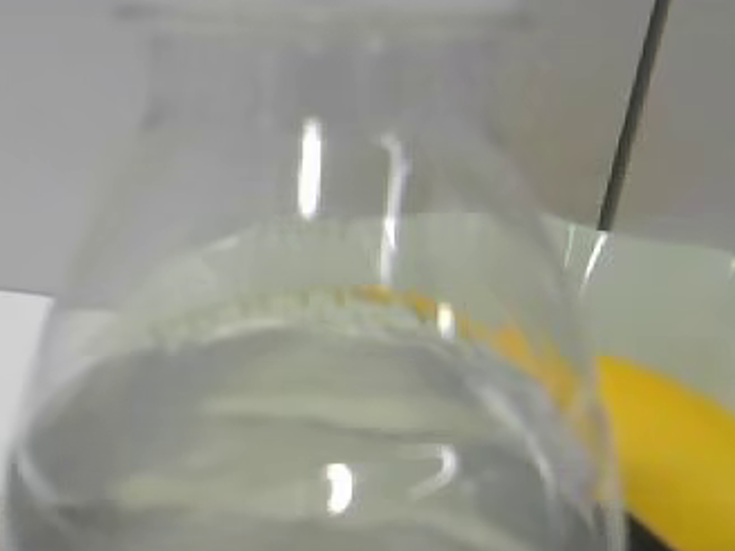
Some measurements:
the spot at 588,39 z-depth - 13 inches
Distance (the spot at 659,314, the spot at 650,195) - 2 inches
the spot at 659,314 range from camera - 13 inches
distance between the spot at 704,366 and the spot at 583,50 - 4 inches
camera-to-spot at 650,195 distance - 14 inches
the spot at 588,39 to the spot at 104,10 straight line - 6 inches
